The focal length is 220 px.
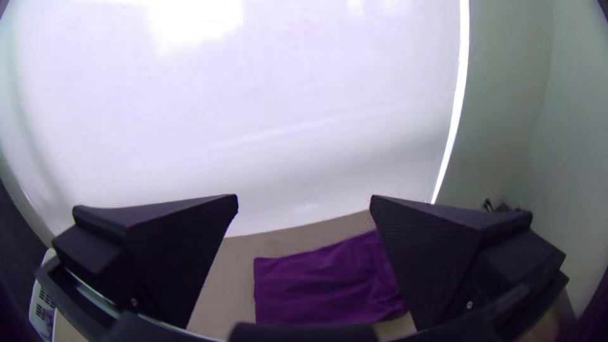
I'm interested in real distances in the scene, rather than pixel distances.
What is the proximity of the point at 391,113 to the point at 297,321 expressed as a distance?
1.557 feet

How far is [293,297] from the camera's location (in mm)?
316

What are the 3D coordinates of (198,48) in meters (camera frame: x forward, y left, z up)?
(0.330, 0.190, 0.174)

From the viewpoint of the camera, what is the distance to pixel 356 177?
1.853 feet

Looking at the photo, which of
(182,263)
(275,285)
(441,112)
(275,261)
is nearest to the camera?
(182,263)

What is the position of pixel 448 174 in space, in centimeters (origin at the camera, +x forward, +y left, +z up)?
(63.4, -50.2, -10.2)

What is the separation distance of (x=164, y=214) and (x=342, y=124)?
0.442 m

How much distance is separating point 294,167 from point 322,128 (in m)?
0.115

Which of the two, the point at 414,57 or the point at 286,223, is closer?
the point at 414,57

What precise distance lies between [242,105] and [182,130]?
14.3 centimetres

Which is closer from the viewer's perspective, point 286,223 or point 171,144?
point 171,144

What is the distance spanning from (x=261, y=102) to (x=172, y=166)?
0.865 feet

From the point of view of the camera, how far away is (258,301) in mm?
321

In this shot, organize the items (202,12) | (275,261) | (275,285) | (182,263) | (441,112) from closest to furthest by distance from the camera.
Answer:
1. (182,263)
2. (202,12)
3. (275,285)
4. (275,261)
5. (441,112)

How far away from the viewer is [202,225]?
7.3 centimetres

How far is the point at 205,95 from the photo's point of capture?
37.9cm

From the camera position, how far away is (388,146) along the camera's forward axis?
1.750 feet

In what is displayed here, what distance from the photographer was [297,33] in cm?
35.4

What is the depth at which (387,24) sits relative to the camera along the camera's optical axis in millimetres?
366

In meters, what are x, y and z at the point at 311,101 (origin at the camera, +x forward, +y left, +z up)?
(0.429, -0.013, 0.087)

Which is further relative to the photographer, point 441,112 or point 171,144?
point 441,112

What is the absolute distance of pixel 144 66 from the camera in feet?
1.042

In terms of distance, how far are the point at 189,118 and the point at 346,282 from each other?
1.439ft
